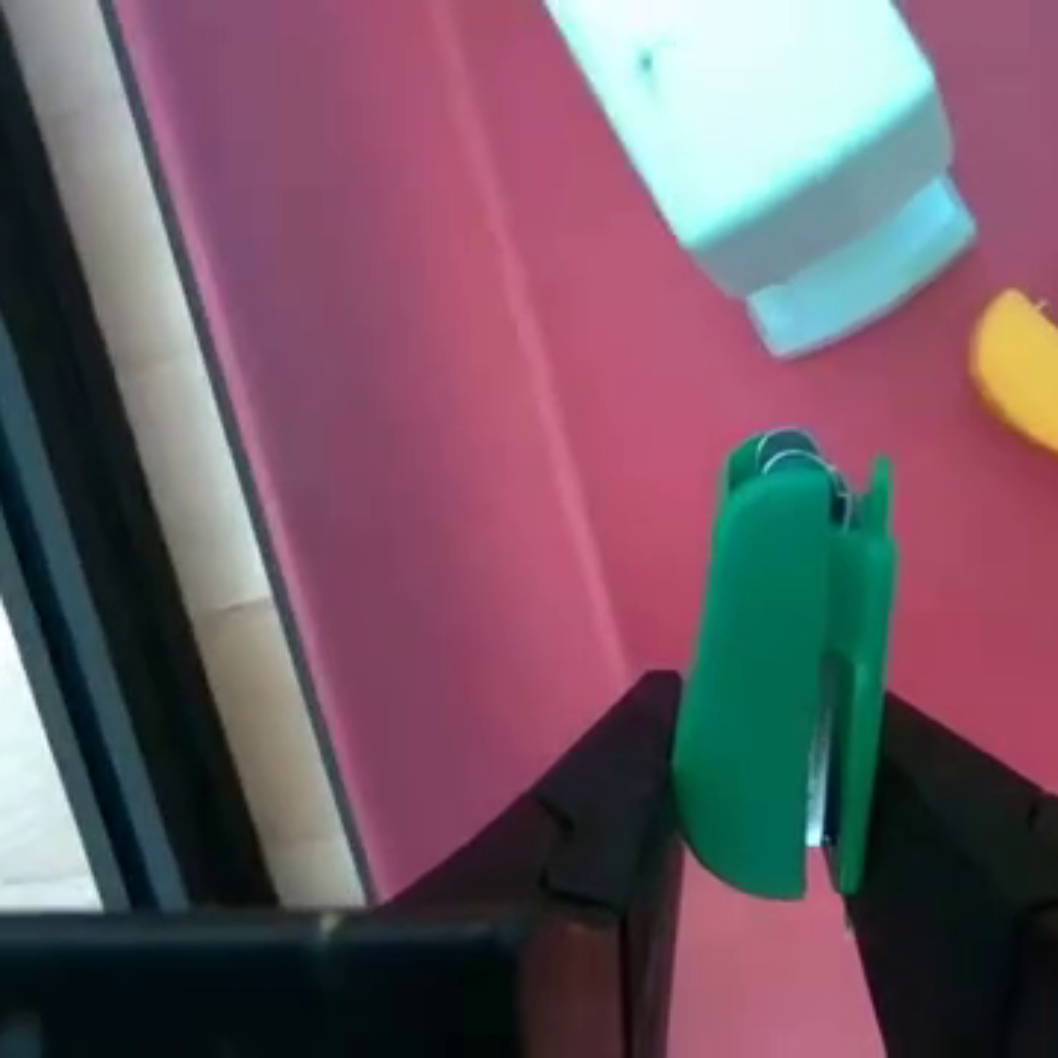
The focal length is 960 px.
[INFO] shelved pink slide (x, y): Not in this picture
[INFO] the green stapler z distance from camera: 8.1 centimeters
